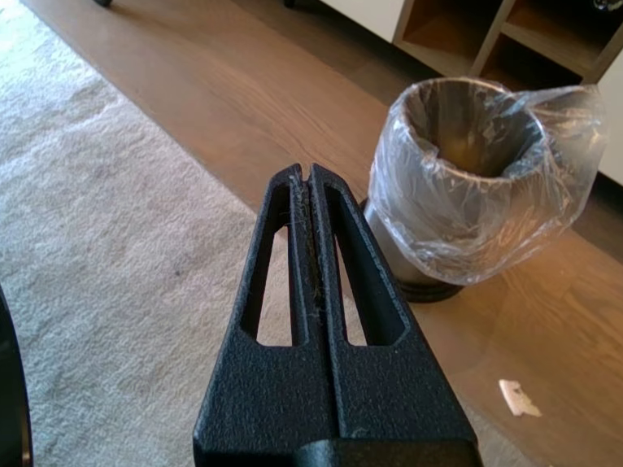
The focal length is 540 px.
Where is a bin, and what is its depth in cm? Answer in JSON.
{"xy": [482, 179], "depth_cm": 64.4}
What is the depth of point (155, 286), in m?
0.878
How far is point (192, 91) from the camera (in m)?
1.174
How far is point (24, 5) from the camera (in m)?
1.328
